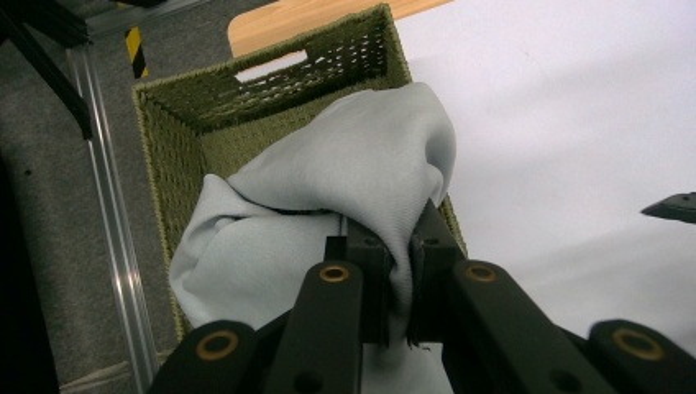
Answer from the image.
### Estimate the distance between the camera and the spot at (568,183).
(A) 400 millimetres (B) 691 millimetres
(A)

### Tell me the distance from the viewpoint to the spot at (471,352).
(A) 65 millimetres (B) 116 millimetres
(A)

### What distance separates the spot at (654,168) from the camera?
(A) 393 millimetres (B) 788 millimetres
(A)

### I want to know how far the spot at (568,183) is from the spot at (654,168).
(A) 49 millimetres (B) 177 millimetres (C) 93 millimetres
(C)

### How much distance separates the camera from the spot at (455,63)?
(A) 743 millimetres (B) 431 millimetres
(B)

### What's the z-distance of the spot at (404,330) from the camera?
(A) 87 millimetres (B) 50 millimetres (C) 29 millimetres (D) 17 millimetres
(A)

